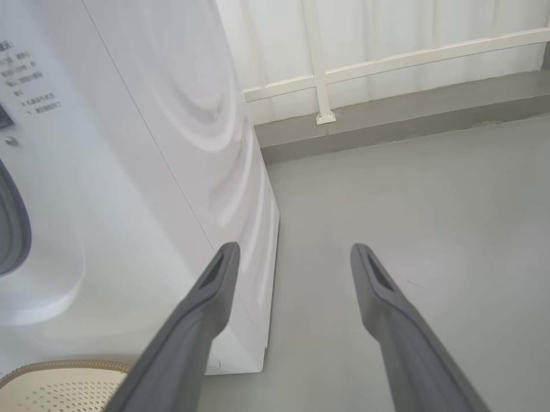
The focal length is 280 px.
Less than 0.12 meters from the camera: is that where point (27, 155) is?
no
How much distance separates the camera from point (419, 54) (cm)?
Close to 101 centimeters.
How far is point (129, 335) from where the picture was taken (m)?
0.38 meters.
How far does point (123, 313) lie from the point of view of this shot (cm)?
35 centimeters.
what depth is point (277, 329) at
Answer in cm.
Roughly 52 centimeters.
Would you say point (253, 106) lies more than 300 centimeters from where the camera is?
no
